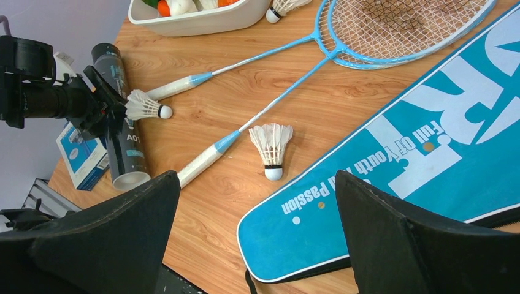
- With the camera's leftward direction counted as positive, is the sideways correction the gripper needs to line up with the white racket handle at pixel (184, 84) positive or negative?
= positive
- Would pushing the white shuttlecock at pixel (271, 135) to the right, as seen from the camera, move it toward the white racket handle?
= no
